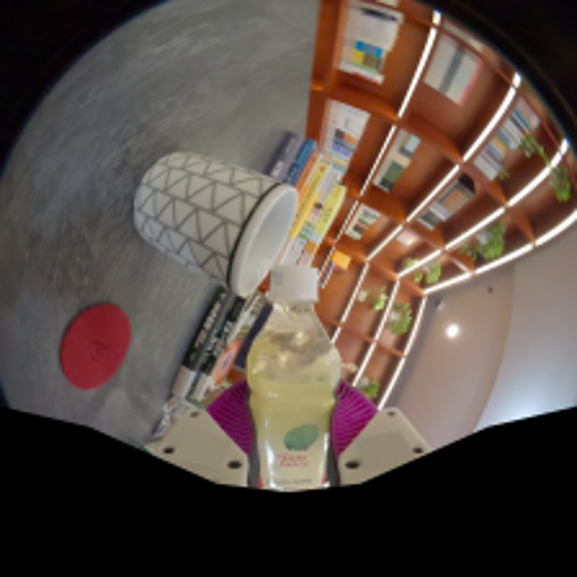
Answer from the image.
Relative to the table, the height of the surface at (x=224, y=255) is 8.5 cm.
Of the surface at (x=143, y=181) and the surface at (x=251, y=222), the surface at (x=143, y=181) is lower.
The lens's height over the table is 13.0 cm.
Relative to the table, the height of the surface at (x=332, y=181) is 8.4 cm.
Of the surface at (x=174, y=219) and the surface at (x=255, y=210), the surface at (x=174, y=219) is lower.
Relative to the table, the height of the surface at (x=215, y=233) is 7.6 cm.
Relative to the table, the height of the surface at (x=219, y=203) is 7.1 cm.
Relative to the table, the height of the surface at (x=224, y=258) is 8.5 cm.
